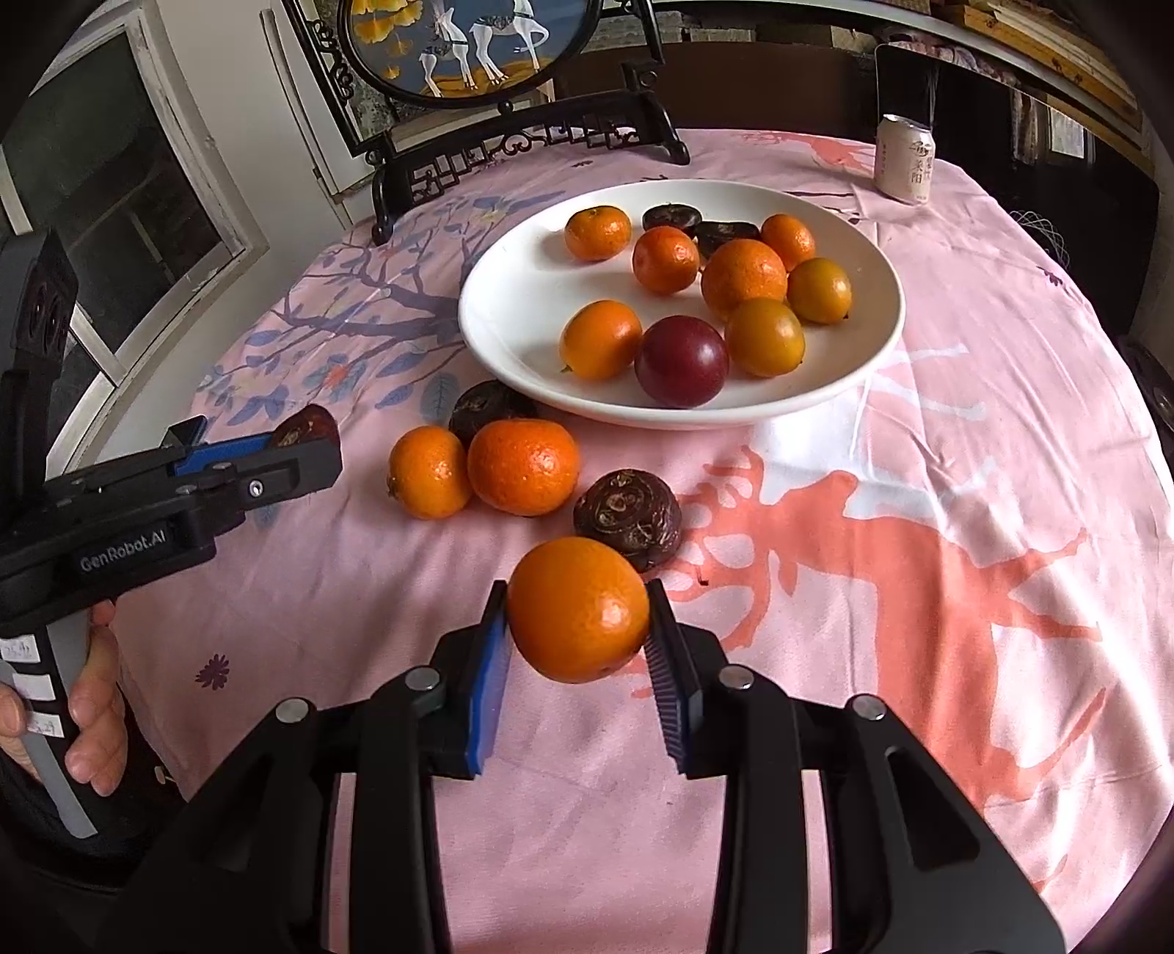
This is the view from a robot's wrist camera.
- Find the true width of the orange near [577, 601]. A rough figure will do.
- 0.03m
